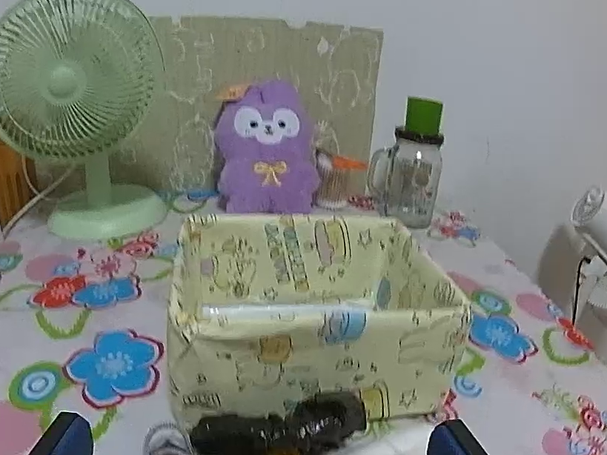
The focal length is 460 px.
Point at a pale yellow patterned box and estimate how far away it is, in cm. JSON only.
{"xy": [312, 360], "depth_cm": 28.4}
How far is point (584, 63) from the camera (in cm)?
64.4
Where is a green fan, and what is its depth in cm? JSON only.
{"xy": [67, 115], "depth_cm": 44.7}
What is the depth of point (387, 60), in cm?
65.3
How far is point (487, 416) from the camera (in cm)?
32.8
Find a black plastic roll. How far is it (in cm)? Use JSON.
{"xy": [282, 430], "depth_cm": 26.5}
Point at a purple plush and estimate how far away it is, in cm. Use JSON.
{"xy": [267, 149], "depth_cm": 60.4}
